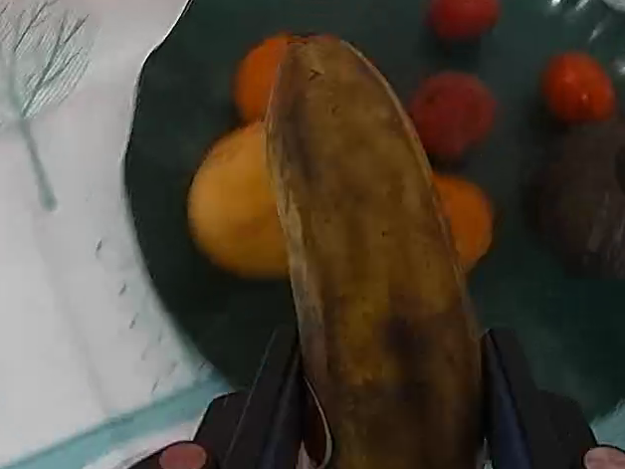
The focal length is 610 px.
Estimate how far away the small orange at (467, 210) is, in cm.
21.1
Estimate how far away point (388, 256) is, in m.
0.103
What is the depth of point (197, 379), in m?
0.213
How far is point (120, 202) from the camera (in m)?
0.233
